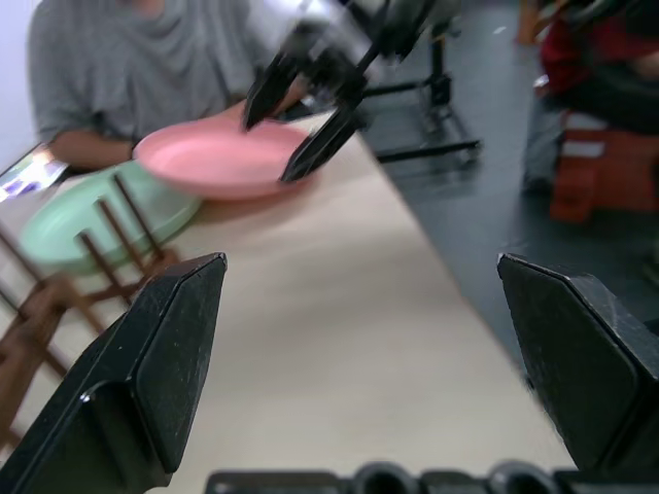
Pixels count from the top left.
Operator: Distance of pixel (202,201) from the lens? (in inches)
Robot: 17.4 in or so.
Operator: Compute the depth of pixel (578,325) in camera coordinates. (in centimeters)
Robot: Close to 7.4 cm.
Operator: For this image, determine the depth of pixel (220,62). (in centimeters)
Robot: 85.7 cm.
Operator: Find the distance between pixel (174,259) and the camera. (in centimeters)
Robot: It's 34.9 cm away.
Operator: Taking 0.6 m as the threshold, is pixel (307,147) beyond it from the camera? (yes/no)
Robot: No.
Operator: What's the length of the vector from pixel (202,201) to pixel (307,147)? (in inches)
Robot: Looks like 6.5 in.
